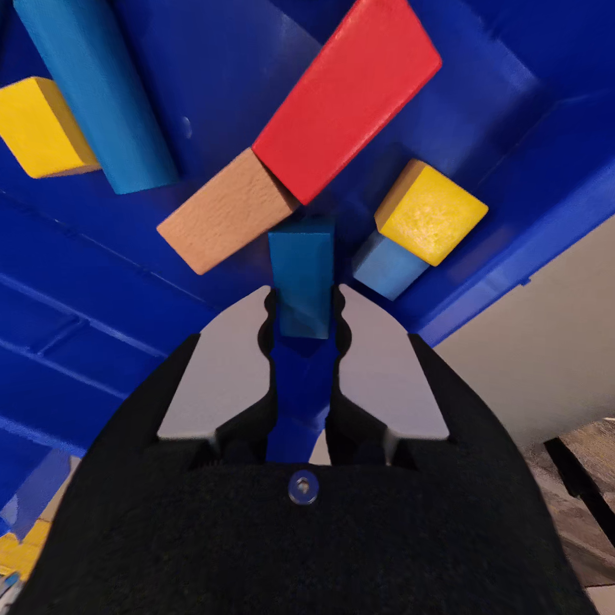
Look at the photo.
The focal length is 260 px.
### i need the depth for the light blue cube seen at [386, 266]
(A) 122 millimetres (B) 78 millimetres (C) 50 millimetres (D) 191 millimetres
(A) 122 millimetres

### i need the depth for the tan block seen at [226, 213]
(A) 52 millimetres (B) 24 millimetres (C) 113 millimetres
(C) 113 millimetres

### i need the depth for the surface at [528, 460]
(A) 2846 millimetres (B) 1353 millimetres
(B) 1353 millimetres

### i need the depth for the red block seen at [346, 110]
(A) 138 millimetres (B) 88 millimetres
(B) 88 millimetres

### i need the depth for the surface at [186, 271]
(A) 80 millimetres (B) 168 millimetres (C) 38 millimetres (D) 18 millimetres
(B) 168 millimetres

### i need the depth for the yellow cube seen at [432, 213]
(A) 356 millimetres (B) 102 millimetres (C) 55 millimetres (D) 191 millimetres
(B) 102 millimetres

